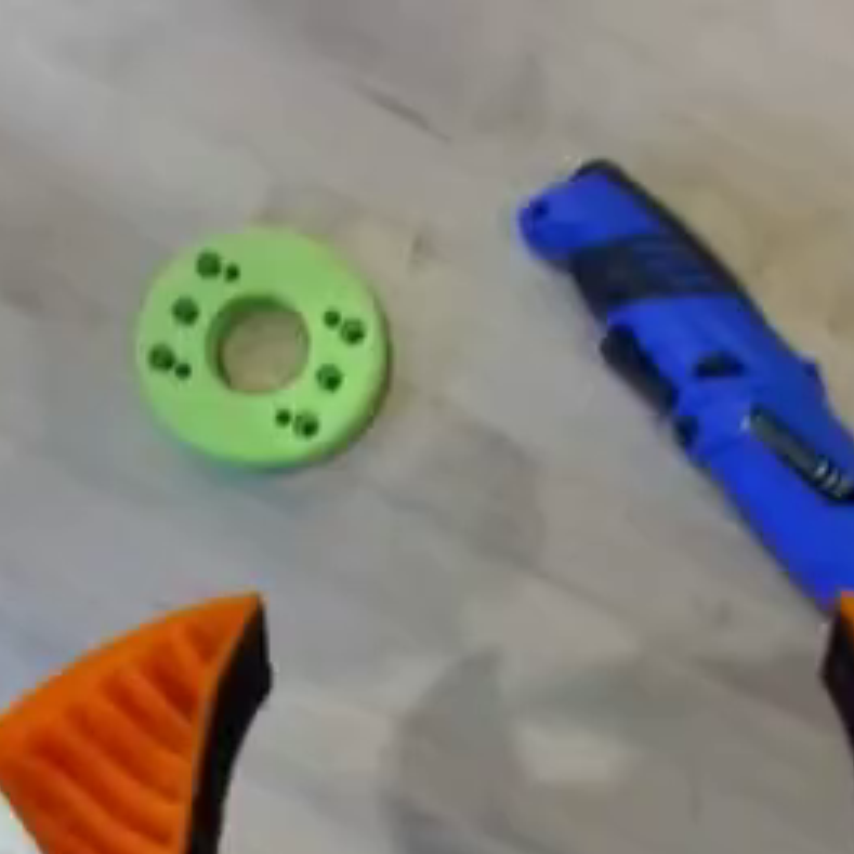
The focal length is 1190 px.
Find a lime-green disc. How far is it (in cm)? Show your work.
Location: (267, 339)
Edges: (138, 347), (388, 347)
Span in the image = 388 - 138 = 250 px
Real span: about 9.1 cm
Depth = focal length * real span / span in the image = 1190 * 9.1 / 250 = 43.3 cm
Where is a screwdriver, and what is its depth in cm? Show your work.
Location: (732, 391)
Edges: (684, 450), (799, 354)
Span in the image = sqrt((799 - 684)^2 + (450 - 354)^2) = 150 px
Real span: about 5.2 cm
Depth = focal length * real span / span in the image = 1190 * 5.2 / 150 = 41.3 cm
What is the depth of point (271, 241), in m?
0.436
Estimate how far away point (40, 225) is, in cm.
45.7
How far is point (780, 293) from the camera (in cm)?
45.6
